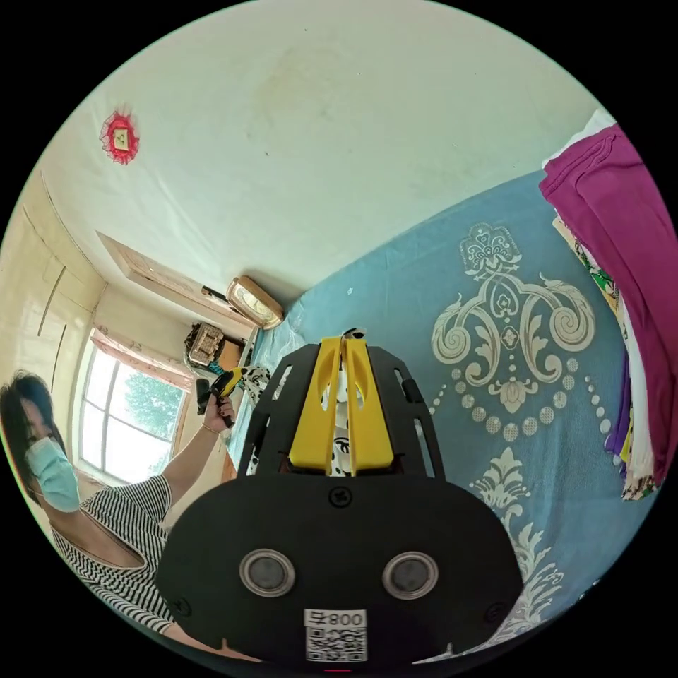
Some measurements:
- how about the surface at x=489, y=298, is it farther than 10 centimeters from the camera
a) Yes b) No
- a)
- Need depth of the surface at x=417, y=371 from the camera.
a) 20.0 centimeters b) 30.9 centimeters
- b)
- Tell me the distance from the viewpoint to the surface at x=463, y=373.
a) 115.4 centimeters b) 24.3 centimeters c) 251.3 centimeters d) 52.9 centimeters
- b)
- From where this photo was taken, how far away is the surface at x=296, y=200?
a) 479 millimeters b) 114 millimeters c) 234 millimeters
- a)
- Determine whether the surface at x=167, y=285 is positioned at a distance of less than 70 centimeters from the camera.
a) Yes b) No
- b)
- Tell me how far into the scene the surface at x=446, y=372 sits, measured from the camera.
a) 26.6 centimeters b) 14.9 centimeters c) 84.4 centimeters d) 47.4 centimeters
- a)
